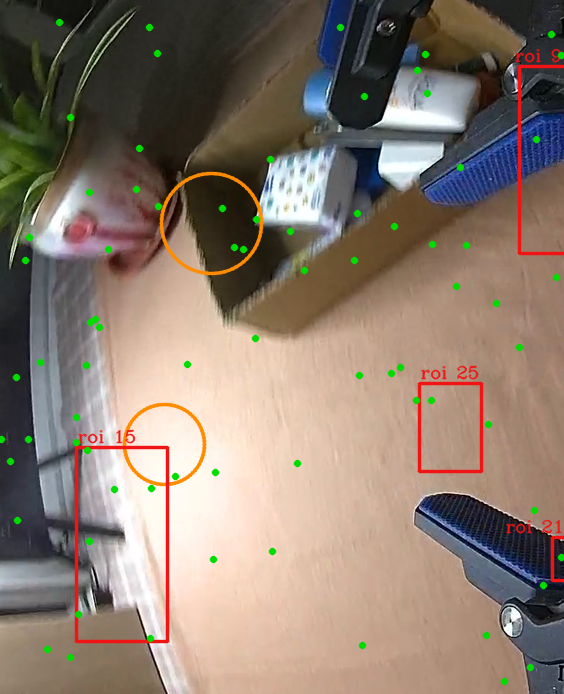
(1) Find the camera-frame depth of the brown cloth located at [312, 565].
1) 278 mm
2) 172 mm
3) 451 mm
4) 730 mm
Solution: 1
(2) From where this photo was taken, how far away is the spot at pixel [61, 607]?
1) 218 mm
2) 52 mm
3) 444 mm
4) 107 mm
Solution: 3
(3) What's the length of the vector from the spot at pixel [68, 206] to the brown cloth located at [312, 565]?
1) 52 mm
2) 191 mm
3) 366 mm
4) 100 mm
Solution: 3
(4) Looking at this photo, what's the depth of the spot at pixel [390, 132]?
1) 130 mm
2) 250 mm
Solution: 2
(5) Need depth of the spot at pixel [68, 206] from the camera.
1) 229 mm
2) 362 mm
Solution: 2
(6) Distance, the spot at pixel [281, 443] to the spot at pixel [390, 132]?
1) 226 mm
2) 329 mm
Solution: 1
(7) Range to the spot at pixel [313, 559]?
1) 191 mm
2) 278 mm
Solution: 2
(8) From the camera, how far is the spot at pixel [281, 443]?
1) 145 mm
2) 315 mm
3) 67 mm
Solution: 2
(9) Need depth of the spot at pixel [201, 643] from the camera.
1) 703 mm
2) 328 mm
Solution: 2
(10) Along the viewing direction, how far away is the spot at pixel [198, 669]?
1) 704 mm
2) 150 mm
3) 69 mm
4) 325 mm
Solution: 4
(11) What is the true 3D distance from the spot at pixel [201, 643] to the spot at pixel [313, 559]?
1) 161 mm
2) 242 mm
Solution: 1
